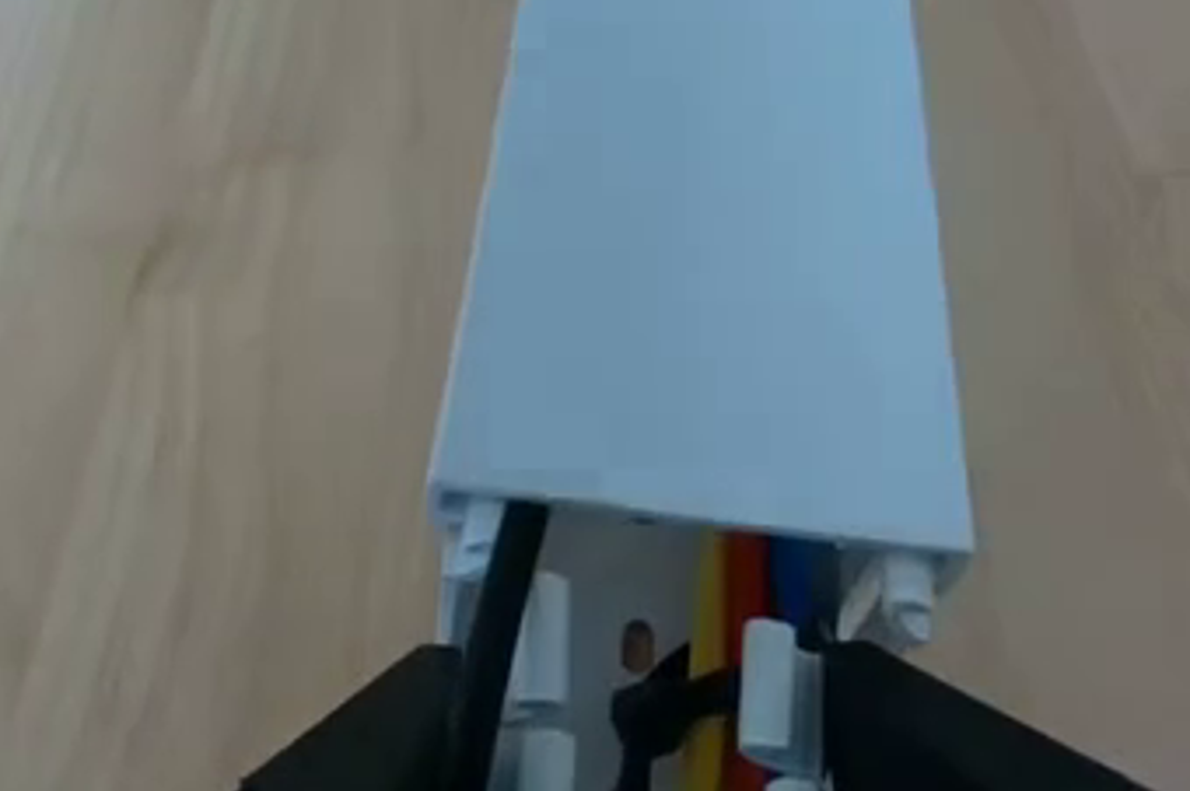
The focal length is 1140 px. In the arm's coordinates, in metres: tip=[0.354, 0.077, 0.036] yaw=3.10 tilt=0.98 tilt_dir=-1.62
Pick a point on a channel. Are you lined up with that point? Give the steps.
Channel: at (705, 187)
Spot straight below the gripper: (655, 708)
Error right in the picture ~ 0.005 m
Error up in the picture ~ 0.044 m
Picture right, in the arm's axes = (cos(yaw), sin(yaw)) = (cos(3.10), sin(3.10)) = (-0.999, 0.042)
Picture up, in the arm's axes = (-sin(yaw), cos(yaw)) = (-0.042, -0.999)
Move = error right * picture right + error up * picture up = 0.005 * (-0.999, 0.042) + 0.044 * (-0.042, -0.999) = (-0.007, -0.044) m
Target = tip + move = (0.354, 0.077) + (-0.007, -0.044) = (0.347, 0.033) m
Length of the move = sqrt((-0.007)**2 + (-0.044)**2) = 0.045 m
Lined up (within 0.02 m)? 0.045 >= 0.02, so no
